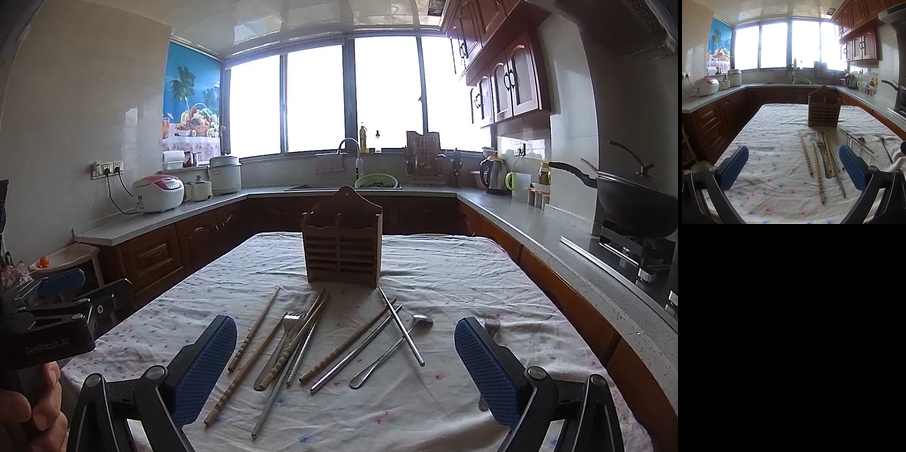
* **Distance (the worktop near (701, 102), pixel (703, 97)) (feet):** 0.9
* **Distance (pixel (832, 111), pixel (754, 27)) (feet):** 8.7
* **Distance (pixel (812, 130), pixel (825, 39)) (feet):** 7.6
